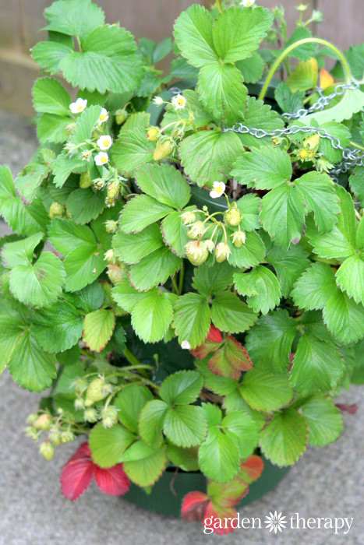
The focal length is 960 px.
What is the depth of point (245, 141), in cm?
114.4
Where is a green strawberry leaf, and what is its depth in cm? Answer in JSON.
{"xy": [271, 341], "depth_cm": 117.0}
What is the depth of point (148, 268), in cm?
112.7
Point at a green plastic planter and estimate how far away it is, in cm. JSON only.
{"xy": [195, 482], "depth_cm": 133.3}
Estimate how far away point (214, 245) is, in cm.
108.5
